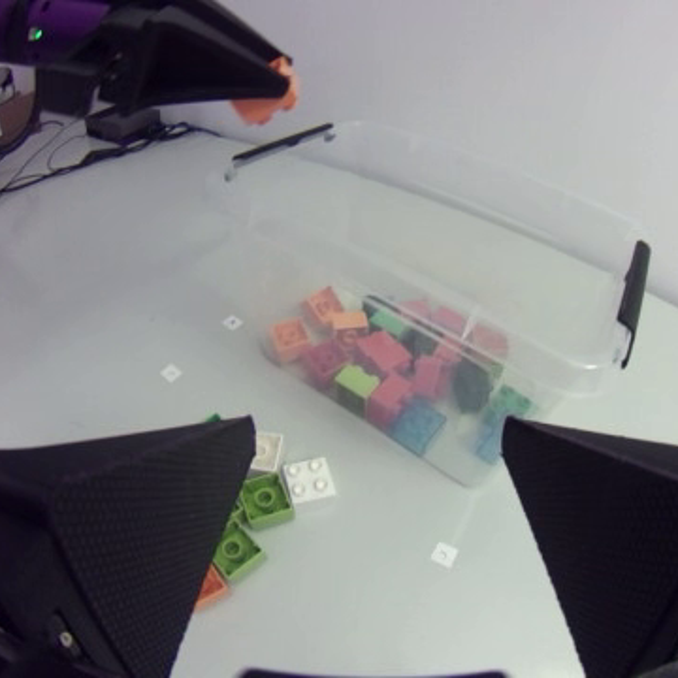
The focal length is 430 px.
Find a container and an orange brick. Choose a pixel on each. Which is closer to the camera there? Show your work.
Container: pixel (445, 294), depth ≈ 19.3 cm
Orange brick: pixel (290, 338), depth ≈ 33.0 cm
Compare the depths: 19.3 < 33.0
Closer to the camera: container
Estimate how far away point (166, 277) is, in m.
0.462
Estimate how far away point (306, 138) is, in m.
0.328
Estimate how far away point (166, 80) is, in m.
0.142
